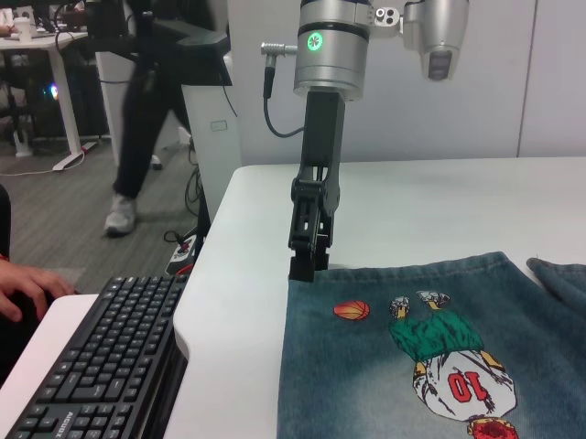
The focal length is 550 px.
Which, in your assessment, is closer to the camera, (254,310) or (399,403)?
(399,403)

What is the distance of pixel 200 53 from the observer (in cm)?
146.9

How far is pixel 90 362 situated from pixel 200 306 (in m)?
0.285

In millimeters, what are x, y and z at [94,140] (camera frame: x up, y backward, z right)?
(536, -3700, -1353)

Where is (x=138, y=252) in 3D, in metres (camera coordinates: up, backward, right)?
(-0.132, -2.302, -0.663)

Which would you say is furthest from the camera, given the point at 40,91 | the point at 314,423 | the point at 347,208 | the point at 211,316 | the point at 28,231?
the point at 40,91

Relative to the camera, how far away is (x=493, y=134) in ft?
2.514

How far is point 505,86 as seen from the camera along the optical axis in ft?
2.422

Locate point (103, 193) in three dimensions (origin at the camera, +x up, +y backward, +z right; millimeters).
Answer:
(148, -2978, -1041)

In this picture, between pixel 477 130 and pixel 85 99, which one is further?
pixel 85 99

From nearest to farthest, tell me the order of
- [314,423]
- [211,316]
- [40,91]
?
[314,423]
[211,316]
[40,91]

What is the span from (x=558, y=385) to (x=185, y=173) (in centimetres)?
301.8

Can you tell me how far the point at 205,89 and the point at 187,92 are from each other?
53mm

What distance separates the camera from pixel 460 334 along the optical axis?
0.399 m

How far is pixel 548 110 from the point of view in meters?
0.745

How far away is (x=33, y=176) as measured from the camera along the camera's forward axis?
3.278 meters

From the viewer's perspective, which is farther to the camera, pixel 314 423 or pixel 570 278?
pixel 570 278

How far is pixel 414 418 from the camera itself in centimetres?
32.9

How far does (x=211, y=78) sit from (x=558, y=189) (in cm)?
107.3

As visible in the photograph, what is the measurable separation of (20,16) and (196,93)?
5.481ft

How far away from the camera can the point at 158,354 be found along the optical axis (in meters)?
0.674

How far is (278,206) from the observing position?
2.092 ft

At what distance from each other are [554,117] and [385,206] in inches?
12.03
